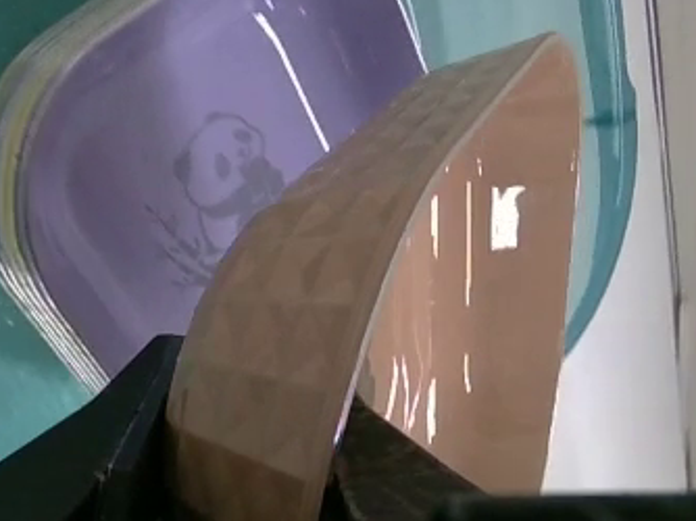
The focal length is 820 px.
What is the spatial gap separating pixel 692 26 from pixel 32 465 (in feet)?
1.74

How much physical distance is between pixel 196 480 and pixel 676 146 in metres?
0.55

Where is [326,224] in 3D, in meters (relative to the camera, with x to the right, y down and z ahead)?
(-0.003, -0.005, 0.103)

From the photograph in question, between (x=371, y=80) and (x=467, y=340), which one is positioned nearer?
(x=467, y=340)

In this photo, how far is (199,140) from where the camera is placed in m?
0.27

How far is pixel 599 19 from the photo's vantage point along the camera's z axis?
323mm

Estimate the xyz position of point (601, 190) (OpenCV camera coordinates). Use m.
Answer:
(0.105, -0.029, 0.352)

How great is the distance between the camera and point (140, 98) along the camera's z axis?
0.24m

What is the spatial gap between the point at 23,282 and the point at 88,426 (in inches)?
4.53

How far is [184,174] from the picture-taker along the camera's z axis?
265 millimetres

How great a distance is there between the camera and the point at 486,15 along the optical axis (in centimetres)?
39.8

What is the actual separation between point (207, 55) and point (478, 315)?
11.7 cm

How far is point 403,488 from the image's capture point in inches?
3.16

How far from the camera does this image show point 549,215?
8.26 inches

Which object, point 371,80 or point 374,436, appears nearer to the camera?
point 374,436

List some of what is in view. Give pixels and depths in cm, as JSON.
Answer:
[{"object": "brown plate", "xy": [432, 255], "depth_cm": 20.5}, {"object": "purple panda plate", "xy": [203, 109], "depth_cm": 26.5}]

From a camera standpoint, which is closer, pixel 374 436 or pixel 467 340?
pixel 374 436

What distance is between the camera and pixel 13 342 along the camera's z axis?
255mm
